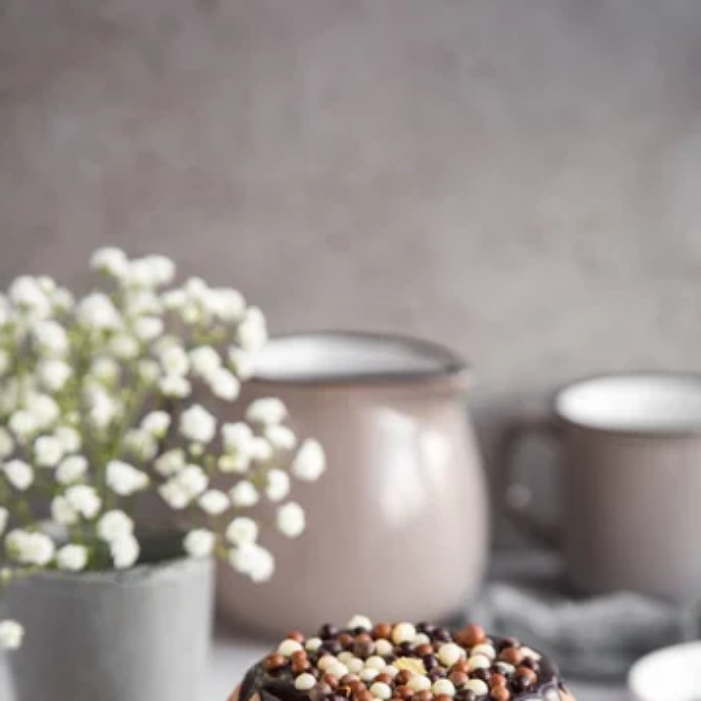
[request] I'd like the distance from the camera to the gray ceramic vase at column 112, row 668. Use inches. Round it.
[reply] around 36 in
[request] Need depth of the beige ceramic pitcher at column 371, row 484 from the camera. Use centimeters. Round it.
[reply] around 105 cm
